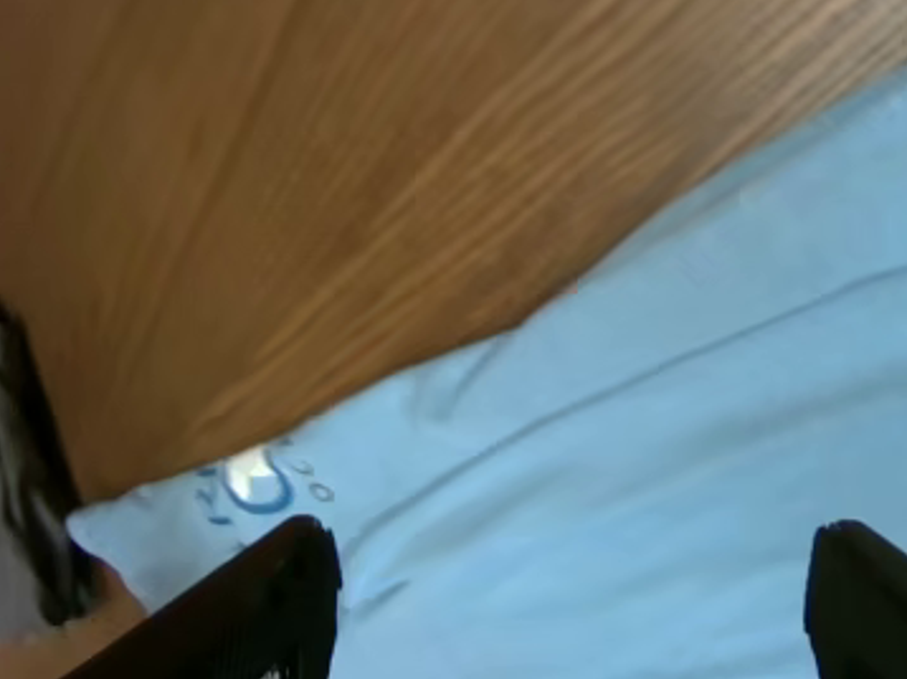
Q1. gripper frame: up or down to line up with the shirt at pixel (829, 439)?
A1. down

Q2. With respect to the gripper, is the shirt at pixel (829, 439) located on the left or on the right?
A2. right

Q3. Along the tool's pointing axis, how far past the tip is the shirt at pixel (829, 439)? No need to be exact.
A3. 18 centimeters

